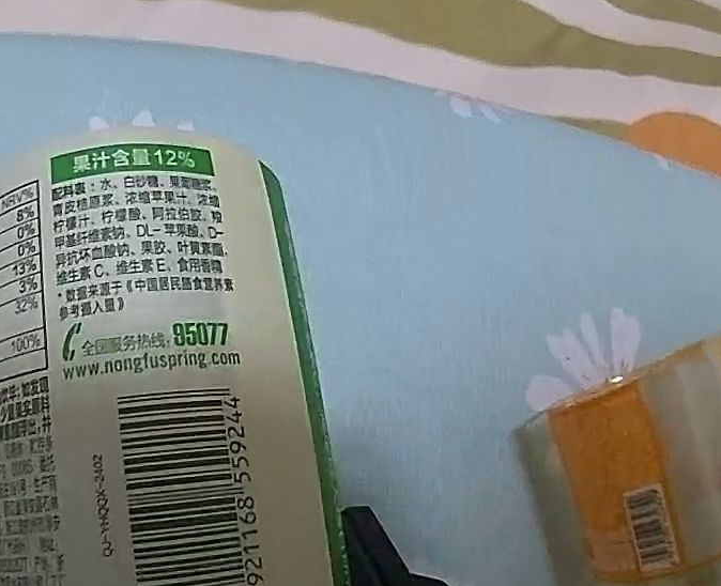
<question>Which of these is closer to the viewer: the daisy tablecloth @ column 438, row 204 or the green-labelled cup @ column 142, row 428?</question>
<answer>The green-labelled cup.</answer>
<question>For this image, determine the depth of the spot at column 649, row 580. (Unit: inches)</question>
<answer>4.9 in.</answer>
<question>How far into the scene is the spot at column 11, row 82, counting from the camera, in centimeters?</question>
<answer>15.4 cm.</answer>
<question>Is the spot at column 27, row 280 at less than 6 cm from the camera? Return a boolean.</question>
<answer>False</answer>
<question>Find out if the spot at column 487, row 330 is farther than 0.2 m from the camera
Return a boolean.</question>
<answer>False</answer>
